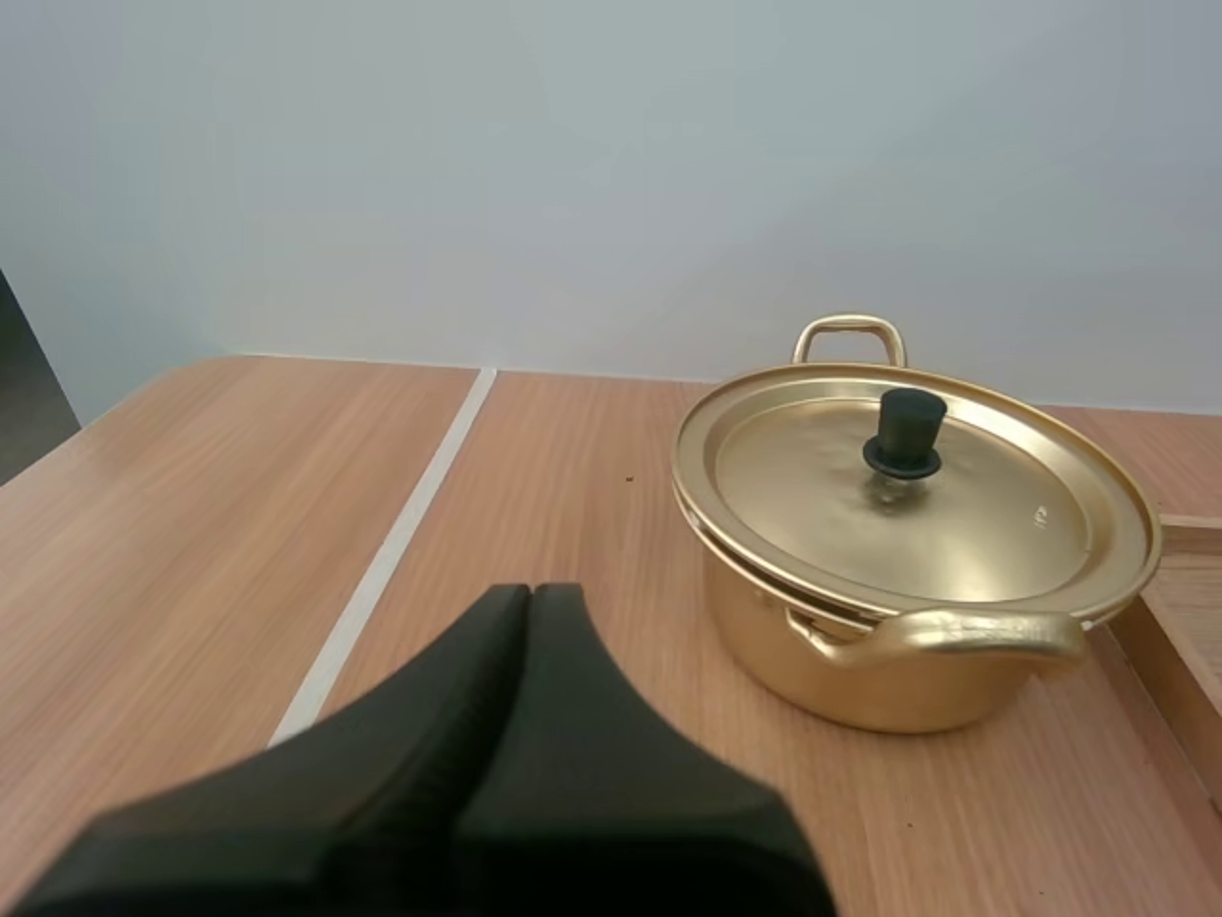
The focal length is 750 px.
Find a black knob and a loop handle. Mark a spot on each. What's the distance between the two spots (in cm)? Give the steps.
Black knob: at (907, 430), depth ≈ 26.5 cm
Loop handle: at (946, 637), depth ≈ 19.1 cm
Gap in the image plane ≈ 5.8 cm
Depth gap = 26.5 − 19.1 = 7.4 cm
Distance = √(gap in the image plane² + depth gap²) = √(5.8² + 7.4²) = 9.4 cm
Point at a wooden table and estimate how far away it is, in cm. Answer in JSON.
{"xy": [193, 554], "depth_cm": 35.2}
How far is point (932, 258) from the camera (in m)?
0.441
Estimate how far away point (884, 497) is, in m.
0.264
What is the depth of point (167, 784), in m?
0.249
